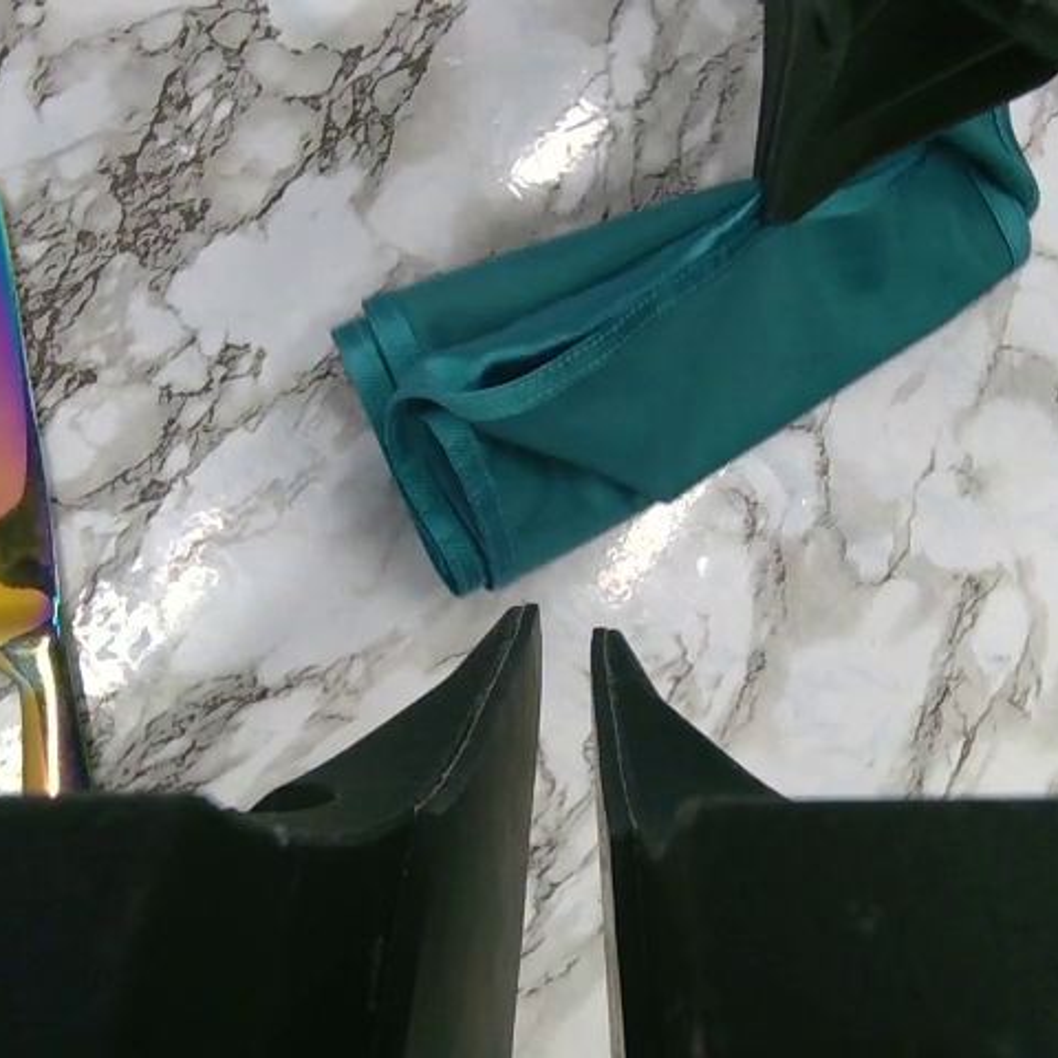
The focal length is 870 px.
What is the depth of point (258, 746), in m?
0.234
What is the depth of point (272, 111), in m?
0.238
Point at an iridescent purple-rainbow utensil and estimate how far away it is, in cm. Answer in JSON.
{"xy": [5, 519], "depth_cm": 21.1}
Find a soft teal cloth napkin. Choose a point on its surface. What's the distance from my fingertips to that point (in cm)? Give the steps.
Where the fingertips would meet: at (559, 648), depth: about 14.9 cm
Soft teal cloth napkin: at (554, 386), depth: about 21.8 cm
Ahead = object depth - fingertip depth = 21.8 - 14.9 = 6.9 cm
Right of the fingertips: about -0.4 cm
Down from the fingertips: about -5.7 cm
Distance = sqrt(ahead^2 + right^2 + down^2) = sqrt(6.9^2 + (-0.4)^2 + (-5.7)^2) = 9.0 cm
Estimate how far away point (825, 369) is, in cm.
27.4
